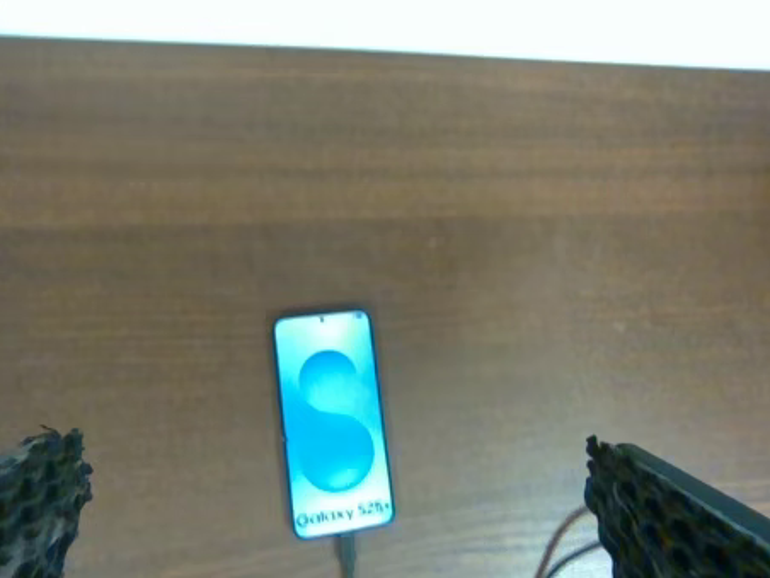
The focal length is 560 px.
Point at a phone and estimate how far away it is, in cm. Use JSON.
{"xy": [326, 364], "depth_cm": 41.2}
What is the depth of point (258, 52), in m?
0.46
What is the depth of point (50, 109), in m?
0.41
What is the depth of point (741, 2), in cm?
45.5
